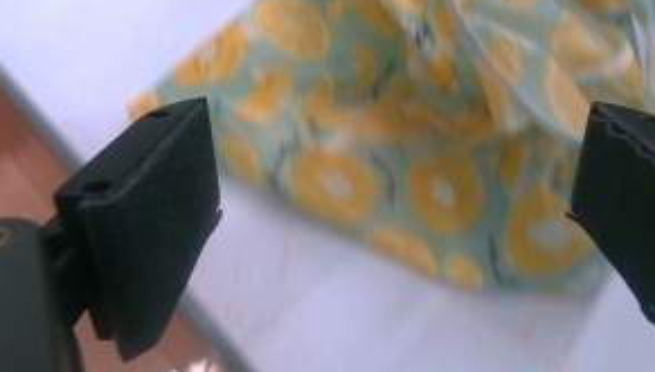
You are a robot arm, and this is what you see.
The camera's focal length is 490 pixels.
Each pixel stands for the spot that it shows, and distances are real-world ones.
Give an estimate of the distance between the spot at pixel column 136, row 255 and the spot at pixel column 347, row 165.

It's about 0.202 metres.

Tell me the distance between the spot at pixel column 239, row 255 and the spot at pixel column 345, row 251.

About 0.053 metres apart.

Can you tell how far the spot at pixel column 239, row 255 is from the camera?

It's roughly 0.246 metres from the lens.

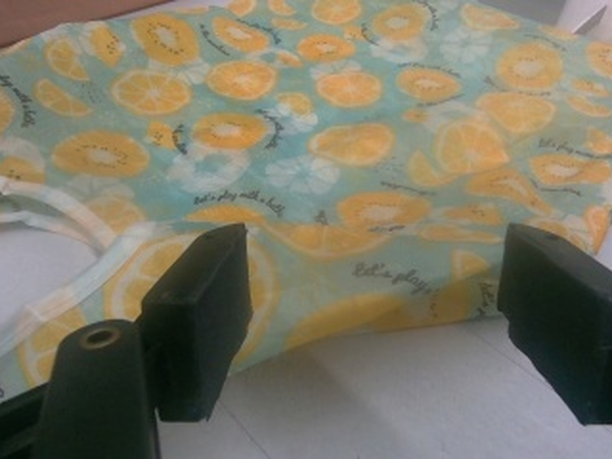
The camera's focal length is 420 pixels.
Give an estimate of the distance between the spot at pixel column 278, row 43 and the spot at pixel column 364, row 60.

It's about 0.076 metres.

Tell me the distance between the spot at pixel column 52, row 226 and the spot at pixel column 287, row 329.

About 0.147 metres apart.

Can you tell how far the spot at pixel column 364, row 60 is from the camera?

It's roughly 0.327 metres from the lens.

